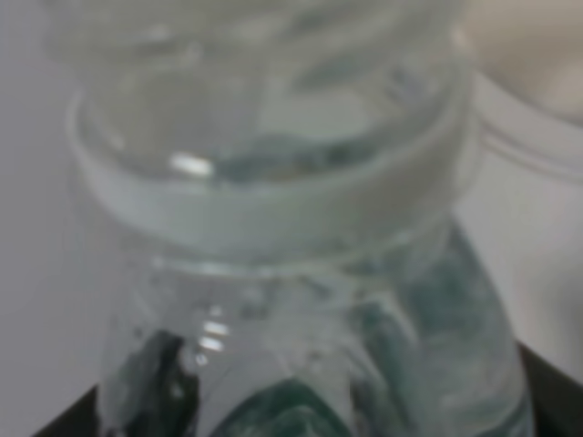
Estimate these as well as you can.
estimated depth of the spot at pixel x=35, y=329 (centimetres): 26
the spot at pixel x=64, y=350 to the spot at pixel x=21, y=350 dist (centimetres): 2
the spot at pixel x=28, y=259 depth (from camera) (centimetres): 27
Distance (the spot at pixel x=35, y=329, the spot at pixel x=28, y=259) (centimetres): 3
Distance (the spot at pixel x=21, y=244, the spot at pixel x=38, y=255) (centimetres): 1
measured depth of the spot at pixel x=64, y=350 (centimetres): 26
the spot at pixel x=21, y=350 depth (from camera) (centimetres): 26
